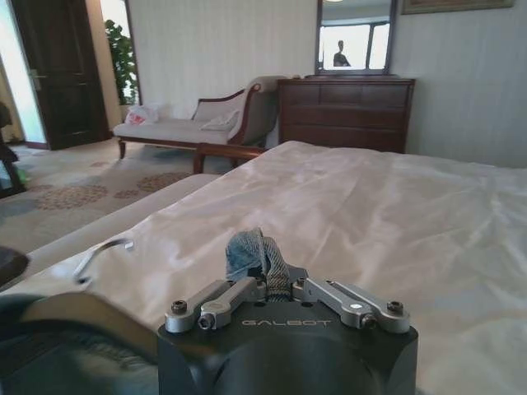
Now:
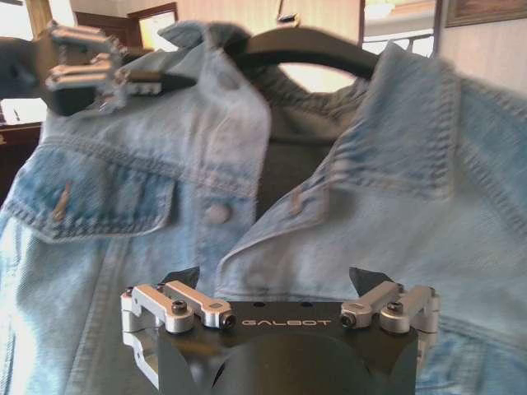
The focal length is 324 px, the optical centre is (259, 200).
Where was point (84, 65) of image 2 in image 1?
out of view
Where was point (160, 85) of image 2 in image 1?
out of view
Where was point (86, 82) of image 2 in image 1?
out of view
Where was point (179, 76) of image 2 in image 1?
out of view
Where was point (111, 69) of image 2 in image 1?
out of view
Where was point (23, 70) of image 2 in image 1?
out of view
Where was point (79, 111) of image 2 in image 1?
out of view
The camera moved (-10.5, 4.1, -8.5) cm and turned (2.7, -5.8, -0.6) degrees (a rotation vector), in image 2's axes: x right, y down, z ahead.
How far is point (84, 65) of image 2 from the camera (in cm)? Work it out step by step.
Same point in image 1: out of view, so can't triangulate
Estimated depth: about 26.8 cm
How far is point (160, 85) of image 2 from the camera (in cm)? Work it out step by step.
Same point in image 1: out of view, so can't triangulate
Estimated depth: about 29.0 cm
